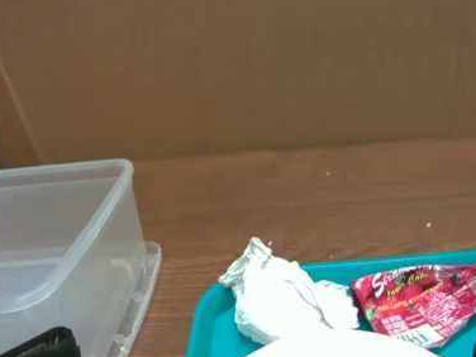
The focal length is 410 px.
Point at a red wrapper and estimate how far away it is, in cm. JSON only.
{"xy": [420, 300], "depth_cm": 30.3}
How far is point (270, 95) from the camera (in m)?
0.584
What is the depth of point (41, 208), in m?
0.388
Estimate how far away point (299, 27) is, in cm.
53.5
